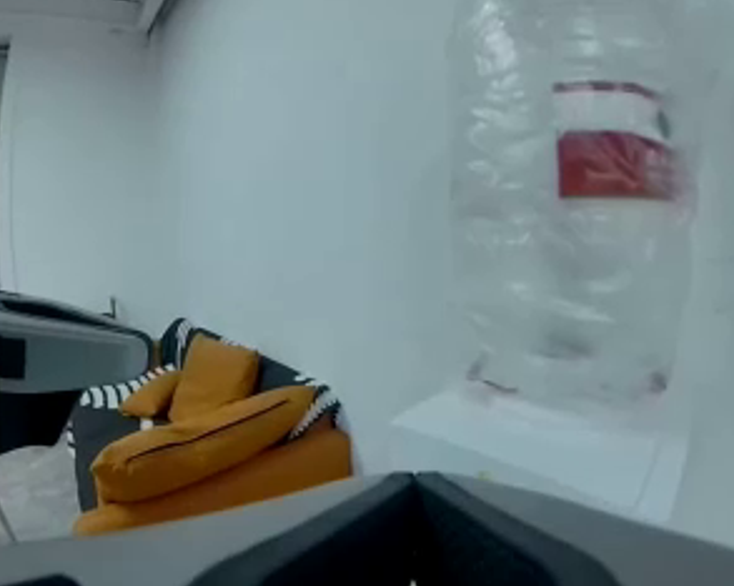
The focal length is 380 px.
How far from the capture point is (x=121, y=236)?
2439mm

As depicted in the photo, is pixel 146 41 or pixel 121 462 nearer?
pixel 121 462

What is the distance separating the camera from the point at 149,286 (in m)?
2.534

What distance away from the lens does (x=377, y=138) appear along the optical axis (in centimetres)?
79.8

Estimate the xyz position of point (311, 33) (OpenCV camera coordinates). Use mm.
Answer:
(-170, -731, 954)

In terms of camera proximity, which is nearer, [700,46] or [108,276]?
[700,46]

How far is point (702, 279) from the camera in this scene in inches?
14.75

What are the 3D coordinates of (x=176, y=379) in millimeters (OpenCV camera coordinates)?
(-816, 365, 1534)

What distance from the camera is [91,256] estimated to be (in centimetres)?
230.6

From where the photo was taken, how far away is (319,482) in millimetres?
945

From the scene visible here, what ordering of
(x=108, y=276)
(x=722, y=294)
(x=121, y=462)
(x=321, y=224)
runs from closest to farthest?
1. (x=722, y=294)
2. (x=121, y=462)
3. (x=321, y=224)
4. (x=108, y=276)

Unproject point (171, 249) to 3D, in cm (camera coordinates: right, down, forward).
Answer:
(-114.3, -25.3, 211.2)

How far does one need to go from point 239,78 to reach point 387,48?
83.2cm

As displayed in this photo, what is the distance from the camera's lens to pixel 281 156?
1107mm

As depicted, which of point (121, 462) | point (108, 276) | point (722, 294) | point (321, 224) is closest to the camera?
point (722, 294)

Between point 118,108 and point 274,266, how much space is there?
7.664 ft

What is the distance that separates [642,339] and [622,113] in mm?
200

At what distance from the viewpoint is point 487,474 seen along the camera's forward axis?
0.319 metres

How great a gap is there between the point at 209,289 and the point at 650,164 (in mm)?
1717

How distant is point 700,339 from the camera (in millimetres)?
383

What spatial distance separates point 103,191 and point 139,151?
398 mm

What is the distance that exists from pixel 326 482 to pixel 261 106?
1183mm

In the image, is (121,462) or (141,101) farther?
(141,101)
